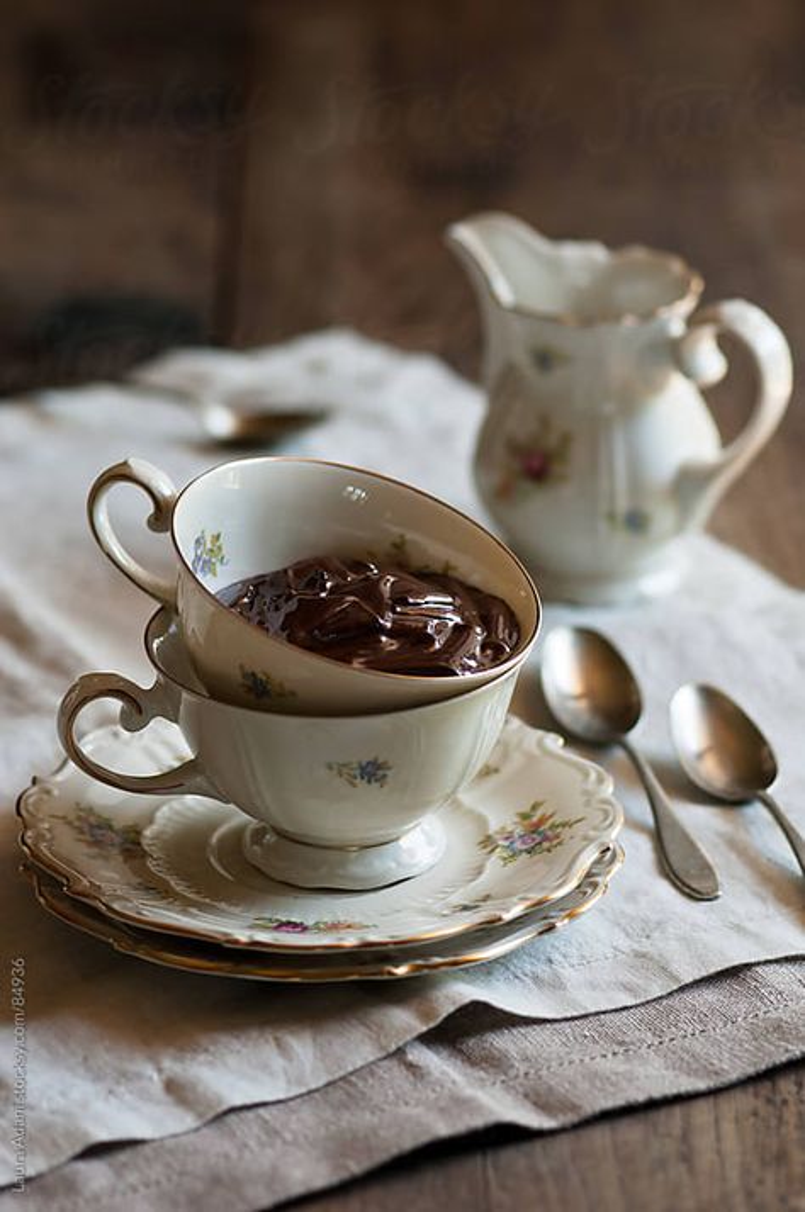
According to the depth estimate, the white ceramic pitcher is 822 mm from the camera.
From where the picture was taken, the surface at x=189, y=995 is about 603 mm away.
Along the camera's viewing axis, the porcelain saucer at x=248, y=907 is 618 mm out.
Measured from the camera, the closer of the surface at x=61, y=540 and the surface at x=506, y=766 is the surface at x=506, y=766.
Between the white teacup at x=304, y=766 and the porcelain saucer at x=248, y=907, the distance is 39 mm.
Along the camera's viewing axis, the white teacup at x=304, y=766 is 606 mm out.
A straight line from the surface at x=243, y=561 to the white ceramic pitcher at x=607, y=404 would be 194 mm long.
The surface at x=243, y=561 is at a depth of 670 mm.
